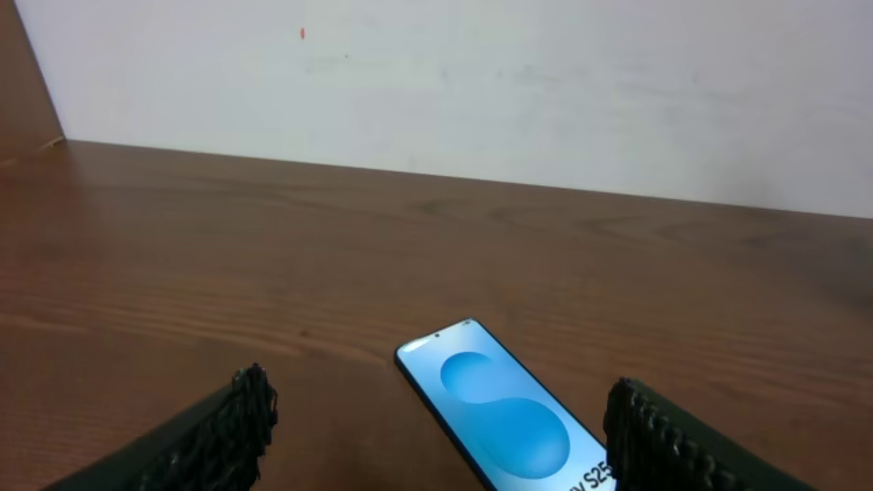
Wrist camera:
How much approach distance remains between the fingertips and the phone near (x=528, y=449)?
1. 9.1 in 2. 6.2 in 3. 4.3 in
3
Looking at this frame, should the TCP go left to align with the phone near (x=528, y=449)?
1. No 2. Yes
1
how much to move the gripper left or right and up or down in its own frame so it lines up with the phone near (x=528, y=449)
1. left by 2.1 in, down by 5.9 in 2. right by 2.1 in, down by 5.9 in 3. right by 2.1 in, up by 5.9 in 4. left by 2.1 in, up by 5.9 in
2
